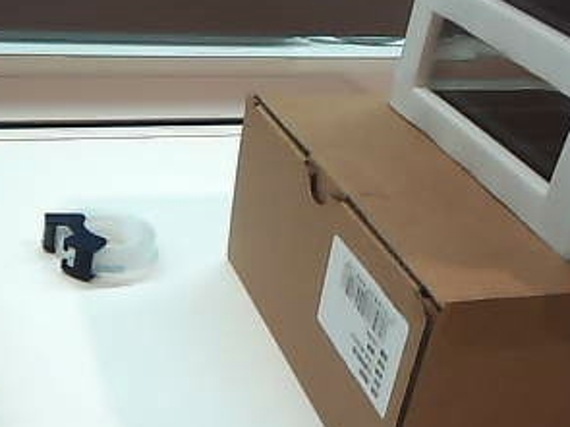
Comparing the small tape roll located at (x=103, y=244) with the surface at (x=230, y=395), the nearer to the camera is the surface at (x=230, y=395).
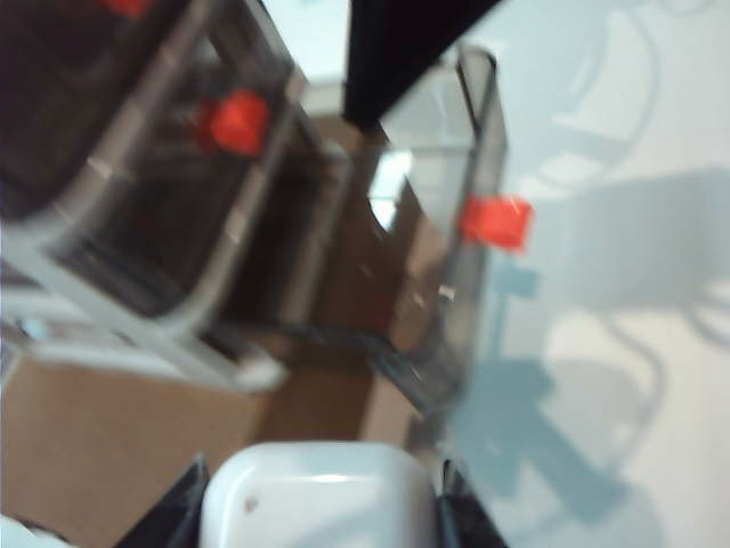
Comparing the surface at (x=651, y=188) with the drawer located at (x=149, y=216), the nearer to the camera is the drawer located at (x=149, y=216).
